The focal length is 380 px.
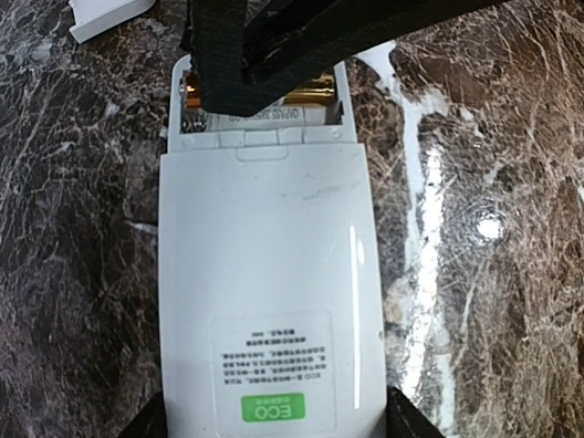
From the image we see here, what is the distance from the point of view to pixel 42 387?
0.096 metres

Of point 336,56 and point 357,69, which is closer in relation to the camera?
point 336,56

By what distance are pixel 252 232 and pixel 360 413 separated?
5.1cm

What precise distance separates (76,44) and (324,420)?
0.154 m

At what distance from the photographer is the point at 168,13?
0.125m

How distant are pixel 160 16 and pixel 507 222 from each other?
14.4 cm

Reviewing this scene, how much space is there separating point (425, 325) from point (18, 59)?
0.605 feet

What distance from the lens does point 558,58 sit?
12.5 centimetres

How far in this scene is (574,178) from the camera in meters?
0.114

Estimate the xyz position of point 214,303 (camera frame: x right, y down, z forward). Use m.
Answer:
(-0.018, 0.020, 0.086)

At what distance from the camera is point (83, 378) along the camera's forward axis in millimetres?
98

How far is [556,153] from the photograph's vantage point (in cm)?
11.5

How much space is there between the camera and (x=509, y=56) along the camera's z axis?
0.123 meters

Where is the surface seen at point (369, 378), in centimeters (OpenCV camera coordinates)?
(1.9, 3.8, 8.4)

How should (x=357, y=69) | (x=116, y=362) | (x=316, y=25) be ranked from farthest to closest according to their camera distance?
(x=357, y=69) → (x=116, y=362) → (x=316, y=25)

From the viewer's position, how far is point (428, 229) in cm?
10.9

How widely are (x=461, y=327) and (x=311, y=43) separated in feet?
0.291

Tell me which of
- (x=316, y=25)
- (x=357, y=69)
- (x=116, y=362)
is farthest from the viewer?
(x=357, y=69)

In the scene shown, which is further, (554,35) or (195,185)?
(554,35)

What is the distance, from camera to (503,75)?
0.121 metres

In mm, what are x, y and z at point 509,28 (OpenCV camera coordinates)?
(92, -78, 127)

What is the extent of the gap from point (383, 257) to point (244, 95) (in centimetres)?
5.9

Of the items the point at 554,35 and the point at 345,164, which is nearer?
the point at 345,164
